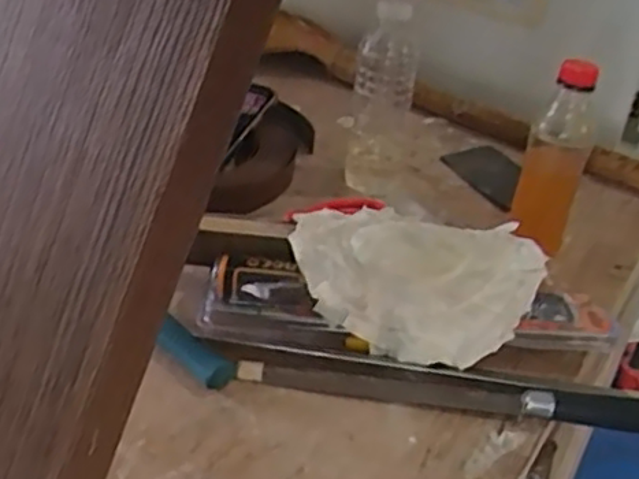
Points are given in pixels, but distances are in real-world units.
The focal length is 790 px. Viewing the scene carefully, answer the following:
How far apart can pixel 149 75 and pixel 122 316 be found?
7.0 cm

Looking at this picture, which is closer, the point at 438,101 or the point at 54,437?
the point at 54,437

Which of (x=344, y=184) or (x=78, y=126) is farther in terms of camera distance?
(x=344, y=184)

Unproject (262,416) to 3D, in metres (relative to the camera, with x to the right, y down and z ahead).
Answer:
(-0.038, 0.117, 0.522)

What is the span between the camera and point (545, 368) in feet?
1.91

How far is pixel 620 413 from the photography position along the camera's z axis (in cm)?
52.9

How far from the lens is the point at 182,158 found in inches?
8.57

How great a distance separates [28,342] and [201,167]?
8.2 cm

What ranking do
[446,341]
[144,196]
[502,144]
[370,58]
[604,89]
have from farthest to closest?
1. [604,89]
2. [502,144]
3. [370,58]
4. [446,341]
5. [144,196]

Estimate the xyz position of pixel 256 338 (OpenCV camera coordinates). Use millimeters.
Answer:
(-45, 71, 568)

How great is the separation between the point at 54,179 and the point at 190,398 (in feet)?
1.04

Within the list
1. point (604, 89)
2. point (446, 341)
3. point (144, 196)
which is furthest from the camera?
point (604, 89)

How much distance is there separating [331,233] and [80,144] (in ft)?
1.19

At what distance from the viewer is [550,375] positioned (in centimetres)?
57.9

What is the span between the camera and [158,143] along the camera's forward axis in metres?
0.23

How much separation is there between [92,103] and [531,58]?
79.2 cm

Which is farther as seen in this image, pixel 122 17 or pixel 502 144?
pixel 502 144

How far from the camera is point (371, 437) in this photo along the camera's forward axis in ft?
1.69

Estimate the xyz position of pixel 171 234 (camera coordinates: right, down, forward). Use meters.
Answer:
(-0.041, -0.001, 0.219)

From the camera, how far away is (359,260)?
0.57 meters

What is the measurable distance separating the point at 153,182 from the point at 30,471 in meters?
0.10

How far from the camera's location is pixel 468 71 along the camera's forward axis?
39.30 inches

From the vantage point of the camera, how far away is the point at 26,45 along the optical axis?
0.26 meters
